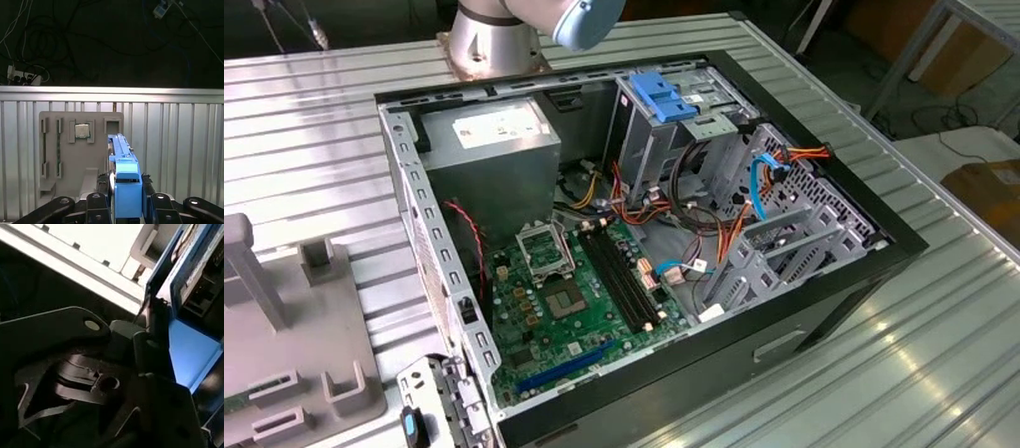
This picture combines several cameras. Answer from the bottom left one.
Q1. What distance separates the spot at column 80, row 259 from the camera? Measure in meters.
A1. About 0.460 m

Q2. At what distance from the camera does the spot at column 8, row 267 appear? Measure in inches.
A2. About 52.7 in

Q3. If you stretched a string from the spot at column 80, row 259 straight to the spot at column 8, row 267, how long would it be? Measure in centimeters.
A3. About 94.3 cm

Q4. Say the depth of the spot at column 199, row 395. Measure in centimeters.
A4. About 14.1 cm

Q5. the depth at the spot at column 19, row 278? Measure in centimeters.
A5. About 134.7 cm

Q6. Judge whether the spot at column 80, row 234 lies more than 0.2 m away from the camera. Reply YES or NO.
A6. YES

